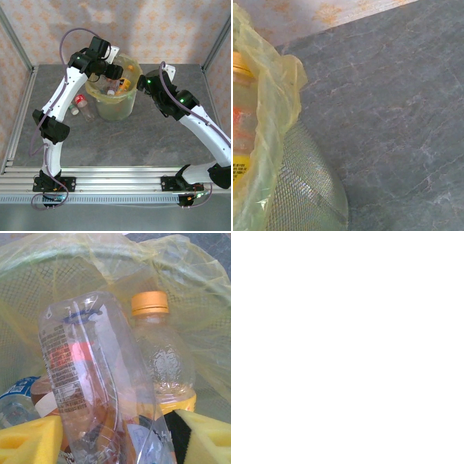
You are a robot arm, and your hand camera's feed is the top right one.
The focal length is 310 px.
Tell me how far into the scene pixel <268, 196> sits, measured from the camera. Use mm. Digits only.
162

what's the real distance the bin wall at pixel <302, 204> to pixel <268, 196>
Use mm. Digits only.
93

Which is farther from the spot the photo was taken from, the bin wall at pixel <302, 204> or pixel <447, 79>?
pixel <447, 79>

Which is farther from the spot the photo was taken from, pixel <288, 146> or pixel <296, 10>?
pixel <296, 10>

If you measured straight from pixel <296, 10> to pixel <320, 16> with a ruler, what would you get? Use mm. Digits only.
48

